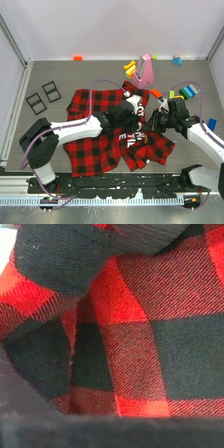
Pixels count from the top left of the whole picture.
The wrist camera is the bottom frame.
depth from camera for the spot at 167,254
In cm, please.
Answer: about 19.2 centimetres
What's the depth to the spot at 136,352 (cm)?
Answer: about 21.9 centimetres
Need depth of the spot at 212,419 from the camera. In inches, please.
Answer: about 1.6 inches
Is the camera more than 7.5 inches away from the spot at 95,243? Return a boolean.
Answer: false
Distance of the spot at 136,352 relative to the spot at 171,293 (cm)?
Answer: about 3.5 centimetres
